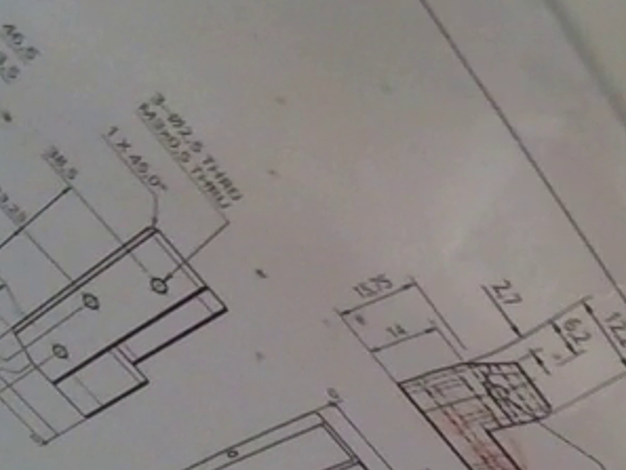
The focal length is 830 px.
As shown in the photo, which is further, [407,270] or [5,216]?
[5,216]

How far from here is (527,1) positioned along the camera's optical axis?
9.3 cm

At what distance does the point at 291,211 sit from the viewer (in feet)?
0.399

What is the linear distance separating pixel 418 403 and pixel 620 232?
0.147 ft

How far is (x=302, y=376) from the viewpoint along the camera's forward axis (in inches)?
5.38

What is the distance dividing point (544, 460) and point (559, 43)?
0.065 meters

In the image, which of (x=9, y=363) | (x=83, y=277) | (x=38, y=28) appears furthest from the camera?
(x=9, y=363)

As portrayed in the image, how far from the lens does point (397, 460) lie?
0.137 m

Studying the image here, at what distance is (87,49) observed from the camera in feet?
0.407

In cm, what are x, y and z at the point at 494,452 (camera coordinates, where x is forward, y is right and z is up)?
(12.7, 2.9, -3.4)

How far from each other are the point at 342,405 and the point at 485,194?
1.88 inches

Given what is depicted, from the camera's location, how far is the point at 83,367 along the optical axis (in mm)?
160

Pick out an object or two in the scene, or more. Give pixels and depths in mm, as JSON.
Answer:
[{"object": "printed sheet", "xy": [199, 123], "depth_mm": 122}]

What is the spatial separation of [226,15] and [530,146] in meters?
0.042

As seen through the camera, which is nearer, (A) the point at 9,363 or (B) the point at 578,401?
(B) the point at 578,401

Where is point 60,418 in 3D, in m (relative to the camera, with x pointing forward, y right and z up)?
(0.171, -0.049, -0.037)

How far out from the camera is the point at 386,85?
10.6 centimetres

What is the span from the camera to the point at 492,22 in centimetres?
9.6
